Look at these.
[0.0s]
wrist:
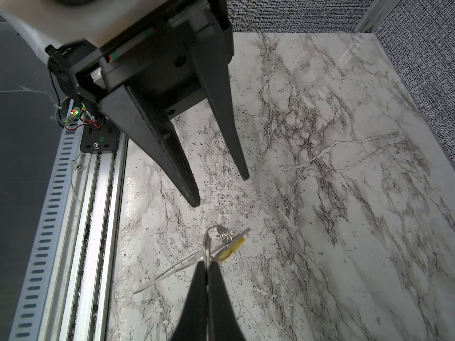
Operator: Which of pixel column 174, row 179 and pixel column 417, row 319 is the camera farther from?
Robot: pixel column 417, row 319
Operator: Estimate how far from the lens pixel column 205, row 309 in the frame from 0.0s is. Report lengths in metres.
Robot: 0.067m
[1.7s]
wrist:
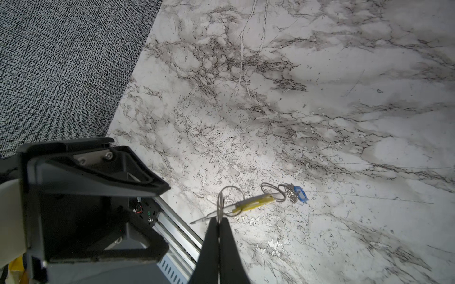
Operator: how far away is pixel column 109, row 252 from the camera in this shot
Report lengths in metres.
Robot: 0.113m
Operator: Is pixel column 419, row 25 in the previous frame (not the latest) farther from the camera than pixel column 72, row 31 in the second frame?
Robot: yep
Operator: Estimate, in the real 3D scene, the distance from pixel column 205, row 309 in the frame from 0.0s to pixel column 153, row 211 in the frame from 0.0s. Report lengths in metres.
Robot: 0.304m
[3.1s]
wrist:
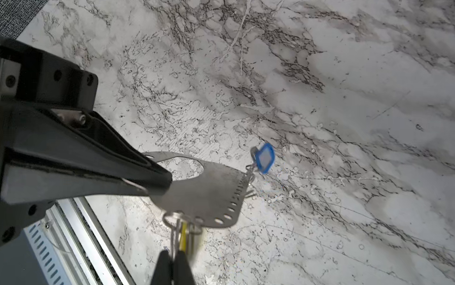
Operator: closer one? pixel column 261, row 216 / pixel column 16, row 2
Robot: pixel column 261, row 216
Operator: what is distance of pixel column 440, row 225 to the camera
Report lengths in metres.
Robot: 0.337m
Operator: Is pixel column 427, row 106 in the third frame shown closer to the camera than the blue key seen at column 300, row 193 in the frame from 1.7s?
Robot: nope
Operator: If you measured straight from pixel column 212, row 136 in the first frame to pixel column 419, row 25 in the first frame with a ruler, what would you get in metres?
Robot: 0.621m
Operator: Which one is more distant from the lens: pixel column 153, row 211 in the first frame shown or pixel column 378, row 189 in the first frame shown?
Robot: pixel column 378, row 189 in the first frame shown
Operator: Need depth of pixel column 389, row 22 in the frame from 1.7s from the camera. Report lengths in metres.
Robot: 0.281m
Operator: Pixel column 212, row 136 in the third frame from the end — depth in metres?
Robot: 0.415m
